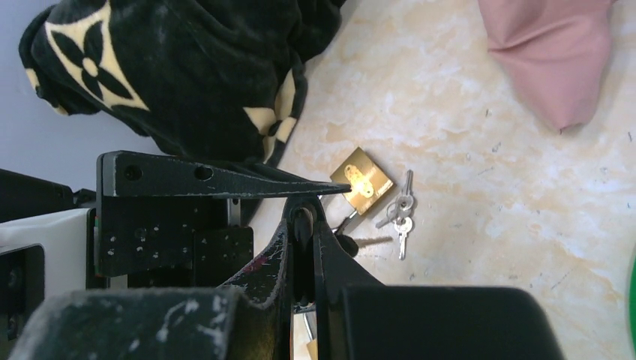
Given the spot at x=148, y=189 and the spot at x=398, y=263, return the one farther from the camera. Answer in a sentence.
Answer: The more distant is the spot at x=398, y=263.
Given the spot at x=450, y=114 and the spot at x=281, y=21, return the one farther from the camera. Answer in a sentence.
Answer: The more distant is the spot at x=281, y=21.
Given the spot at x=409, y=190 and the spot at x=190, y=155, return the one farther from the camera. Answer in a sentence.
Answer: The more distant is the spot at x=190, y=155.
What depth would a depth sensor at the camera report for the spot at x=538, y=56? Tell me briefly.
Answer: Estimated at 27.5 centimetres.
